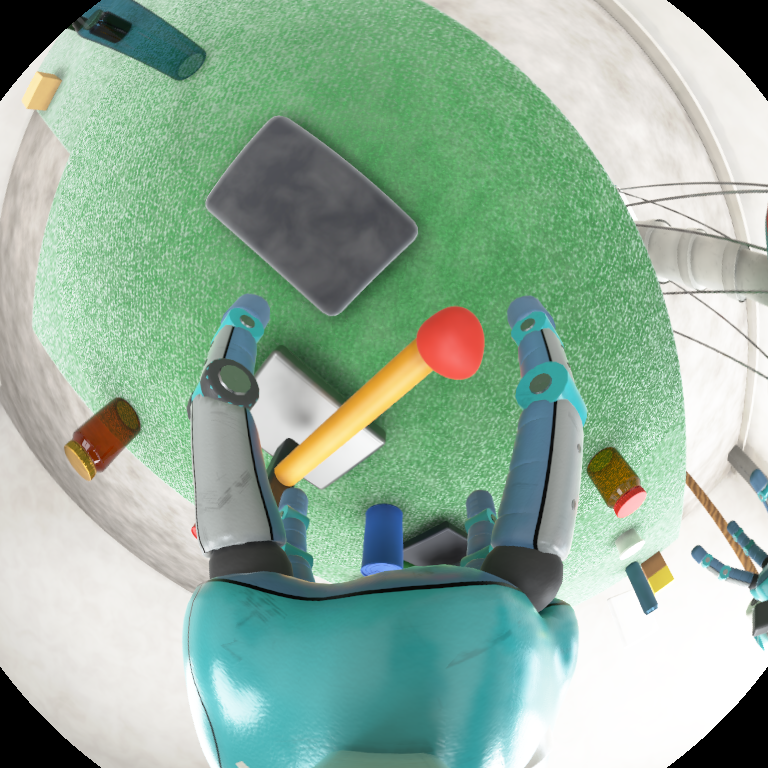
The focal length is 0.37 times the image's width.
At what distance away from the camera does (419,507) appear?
0.475 metres

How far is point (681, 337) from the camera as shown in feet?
3.334

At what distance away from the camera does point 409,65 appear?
0.179 metres

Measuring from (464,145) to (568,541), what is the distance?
350 mm

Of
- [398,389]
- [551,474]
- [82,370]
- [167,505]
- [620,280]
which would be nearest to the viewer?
[551,474]

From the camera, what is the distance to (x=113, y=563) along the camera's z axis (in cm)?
230.7

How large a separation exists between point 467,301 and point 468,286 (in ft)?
0.058

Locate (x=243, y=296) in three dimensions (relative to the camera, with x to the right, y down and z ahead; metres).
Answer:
(-0.051, -0.032, 0.092)

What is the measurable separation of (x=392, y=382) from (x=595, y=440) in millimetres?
430

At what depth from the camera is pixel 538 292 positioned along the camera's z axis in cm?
30.3

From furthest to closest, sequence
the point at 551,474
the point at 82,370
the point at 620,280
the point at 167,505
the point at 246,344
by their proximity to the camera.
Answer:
the point at 167,505, the point at 82,370, the point at 620,280, the point at 246,344, the point at 551,474

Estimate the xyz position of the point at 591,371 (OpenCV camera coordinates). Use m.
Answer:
(0.305, -0.018, 0.346)

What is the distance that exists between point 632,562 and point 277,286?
4.982 ft

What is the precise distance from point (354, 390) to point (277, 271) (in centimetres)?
17.6

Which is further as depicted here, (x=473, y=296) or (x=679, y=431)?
(x=679, y=431)

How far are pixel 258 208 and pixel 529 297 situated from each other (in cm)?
28.1

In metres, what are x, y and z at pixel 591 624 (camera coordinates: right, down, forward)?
(2.749, 3.186, 2.115)

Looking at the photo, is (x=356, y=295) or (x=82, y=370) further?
(x=82, y=370)

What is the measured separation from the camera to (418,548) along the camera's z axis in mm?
488

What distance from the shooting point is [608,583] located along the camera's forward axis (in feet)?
2.644

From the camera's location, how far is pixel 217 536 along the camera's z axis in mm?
37

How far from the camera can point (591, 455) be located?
0.421 m

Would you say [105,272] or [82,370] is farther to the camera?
[82,370]
